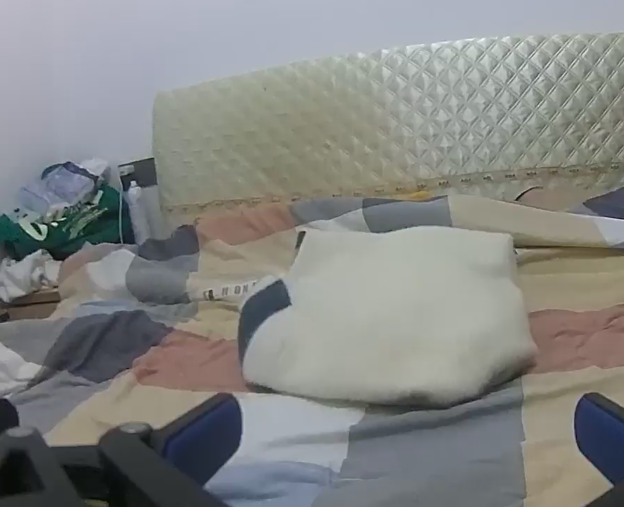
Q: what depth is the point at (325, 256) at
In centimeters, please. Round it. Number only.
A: 77
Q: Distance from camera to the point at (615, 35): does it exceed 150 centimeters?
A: Nope
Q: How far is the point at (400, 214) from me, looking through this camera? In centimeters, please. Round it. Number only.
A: 95
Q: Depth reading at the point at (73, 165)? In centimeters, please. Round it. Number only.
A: 159
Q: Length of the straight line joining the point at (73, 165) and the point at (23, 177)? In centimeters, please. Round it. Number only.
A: 19
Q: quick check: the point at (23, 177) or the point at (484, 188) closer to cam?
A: point at (484, 188)
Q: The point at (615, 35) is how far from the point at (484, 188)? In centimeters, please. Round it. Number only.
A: 55
